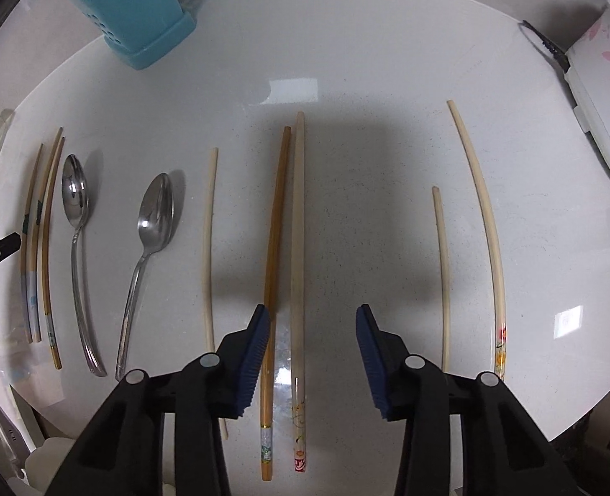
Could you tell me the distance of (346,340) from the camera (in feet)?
0.450

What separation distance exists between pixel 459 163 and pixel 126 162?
242 mm

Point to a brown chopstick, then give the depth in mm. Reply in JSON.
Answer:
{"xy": [274, 245], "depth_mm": 144}

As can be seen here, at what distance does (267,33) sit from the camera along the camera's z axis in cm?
16.2

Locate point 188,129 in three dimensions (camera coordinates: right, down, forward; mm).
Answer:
(-83, -83, 155)

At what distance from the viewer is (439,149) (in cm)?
14.5

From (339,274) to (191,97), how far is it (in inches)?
6.60

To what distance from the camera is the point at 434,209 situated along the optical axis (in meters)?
0.141

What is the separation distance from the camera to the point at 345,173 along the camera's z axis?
146mm

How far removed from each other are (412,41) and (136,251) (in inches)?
10.80

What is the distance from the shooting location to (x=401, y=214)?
0.142m

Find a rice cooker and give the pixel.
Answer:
[606, 81]

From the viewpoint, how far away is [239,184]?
0.488 ft

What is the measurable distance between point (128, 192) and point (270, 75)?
134 millimetres

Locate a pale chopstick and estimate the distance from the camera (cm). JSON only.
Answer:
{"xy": [297, 249], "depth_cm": 14.3}

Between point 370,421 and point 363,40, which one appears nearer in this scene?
point 370,421

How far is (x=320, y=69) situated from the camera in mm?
155

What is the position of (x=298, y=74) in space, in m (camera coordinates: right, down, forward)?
(-0.006, -0.125, 0.155)
